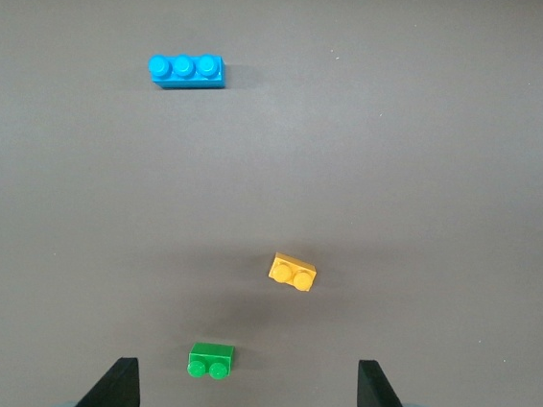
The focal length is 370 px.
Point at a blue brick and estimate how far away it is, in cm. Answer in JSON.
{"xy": [173, 72], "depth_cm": 48.7}
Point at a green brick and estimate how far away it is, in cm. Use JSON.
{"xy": [211, 358], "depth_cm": 54.8}
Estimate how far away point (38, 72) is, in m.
0.53
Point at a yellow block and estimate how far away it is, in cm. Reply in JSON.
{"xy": [288, 271], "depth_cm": 51.7}
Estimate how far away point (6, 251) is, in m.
0.56
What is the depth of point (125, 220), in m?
0.56
